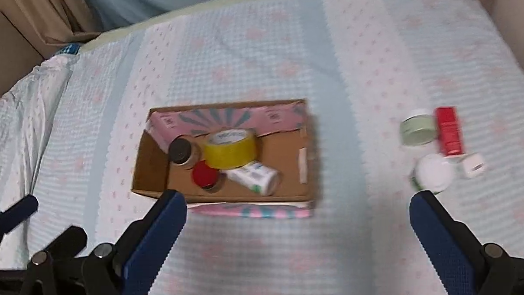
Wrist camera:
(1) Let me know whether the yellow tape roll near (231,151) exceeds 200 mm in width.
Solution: No
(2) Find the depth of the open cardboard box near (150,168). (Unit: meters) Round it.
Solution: 0.44 m
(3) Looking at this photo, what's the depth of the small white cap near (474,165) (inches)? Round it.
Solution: 17 in
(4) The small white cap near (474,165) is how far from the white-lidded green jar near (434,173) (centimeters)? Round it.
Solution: 11 cm
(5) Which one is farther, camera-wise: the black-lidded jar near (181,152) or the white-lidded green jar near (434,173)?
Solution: The black-lidded jar
